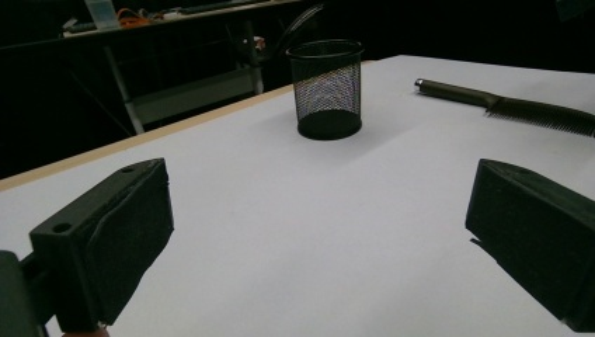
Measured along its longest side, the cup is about 12.1 centimeters.
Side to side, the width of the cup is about 7.7 centimeters.
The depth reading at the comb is 37.0 centimeters.
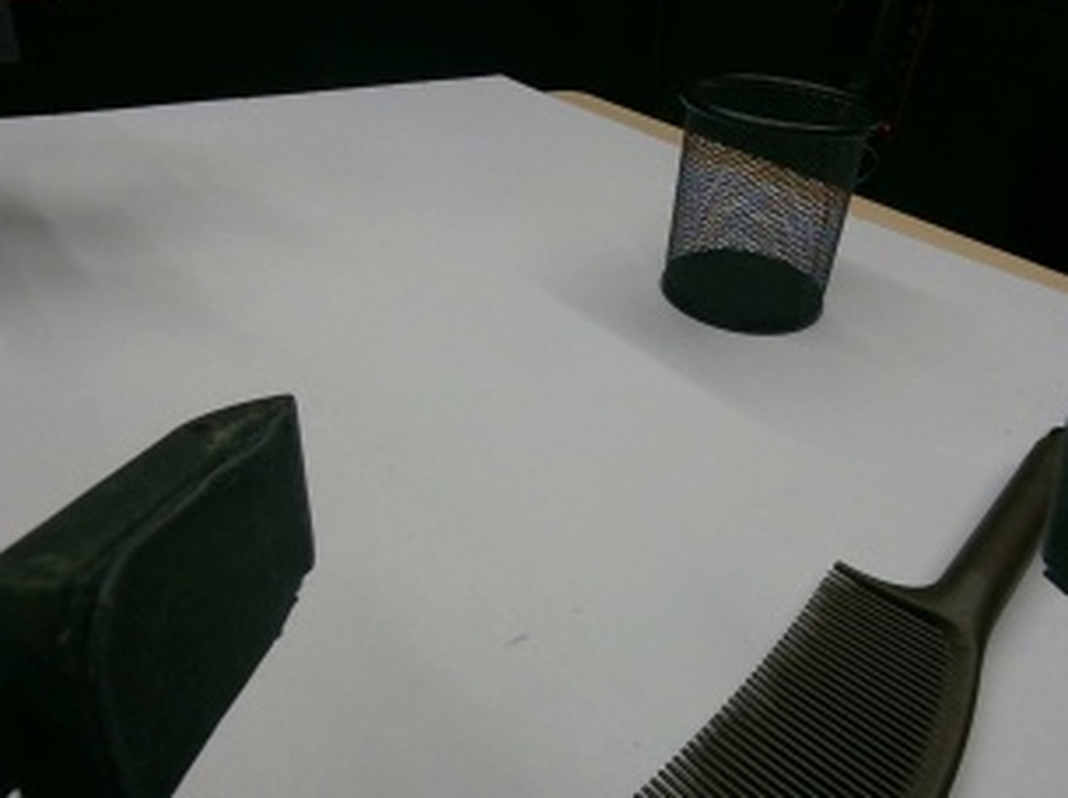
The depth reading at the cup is 32.6 centimeters.
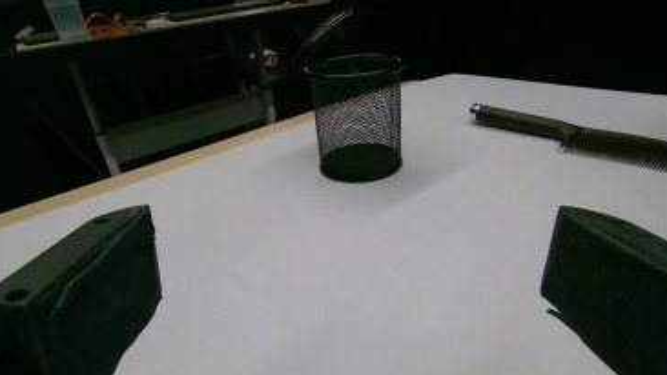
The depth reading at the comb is 37.2 centimeters.
